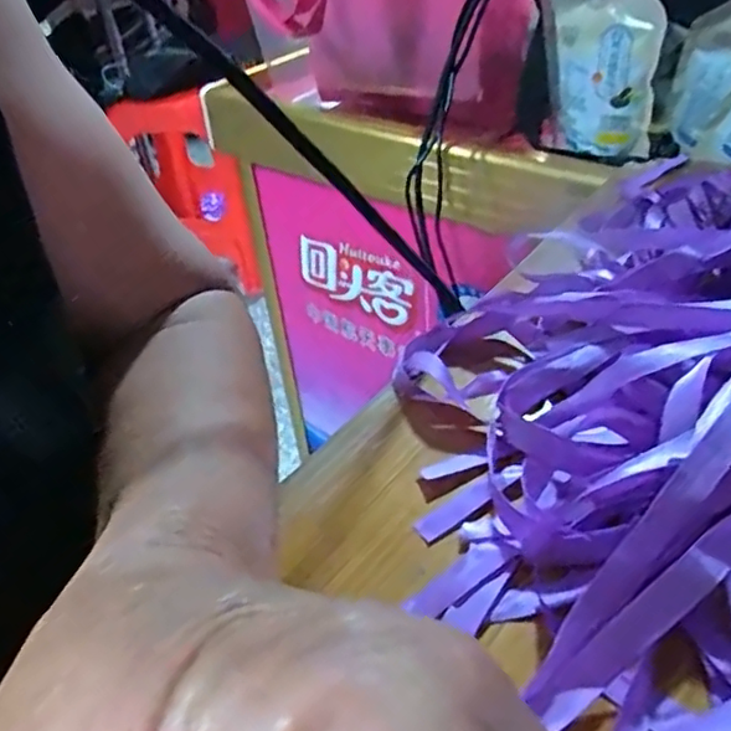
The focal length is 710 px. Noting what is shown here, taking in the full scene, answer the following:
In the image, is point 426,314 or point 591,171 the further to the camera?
point 426,314

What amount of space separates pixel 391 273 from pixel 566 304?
41.2 cm

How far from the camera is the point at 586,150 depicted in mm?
513

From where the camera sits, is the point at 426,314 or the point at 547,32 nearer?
the point at 547,32

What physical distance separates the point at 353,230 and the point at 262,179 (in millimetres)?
132

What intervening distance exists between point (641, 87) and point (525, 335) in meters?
0.263

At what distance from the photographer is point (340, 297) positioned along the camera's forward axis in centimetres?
77.3

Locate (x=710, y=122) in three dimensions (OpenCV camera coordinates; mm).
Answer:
(234, -166, 481)

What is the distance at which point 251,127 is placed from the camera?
732 mm

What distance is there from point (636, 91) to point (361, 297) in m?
0.354

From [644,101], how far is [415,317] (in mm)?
302

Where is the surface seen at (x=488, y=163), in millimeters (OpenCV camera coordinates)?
(91, -151, 523)

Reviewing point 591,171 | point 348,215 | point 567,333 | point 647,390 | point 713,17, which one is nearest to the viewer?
point 647,390

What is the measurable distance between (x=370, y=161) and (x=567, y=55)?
0.206 metres

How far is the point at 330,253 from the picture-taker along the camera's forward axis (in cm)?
74.7

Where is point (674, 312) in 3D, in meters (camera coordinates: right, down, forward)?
(0.113, -0.020, 0.260)

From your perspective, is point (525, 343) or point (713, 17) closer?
point (525, 343)

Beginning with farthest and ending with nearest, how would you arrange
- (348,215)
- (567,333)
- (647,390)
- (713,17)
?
(348,215) > (713,17) > (567,333) > (647,390)

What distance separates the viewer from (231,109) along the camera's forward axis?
73.7cm

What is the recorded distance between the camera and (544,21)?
495 millimetres

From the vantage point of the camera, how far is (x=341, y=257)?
737 millimetres

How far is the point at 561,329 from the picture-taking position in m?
0.289

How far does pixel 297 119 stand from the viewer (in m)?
0.680
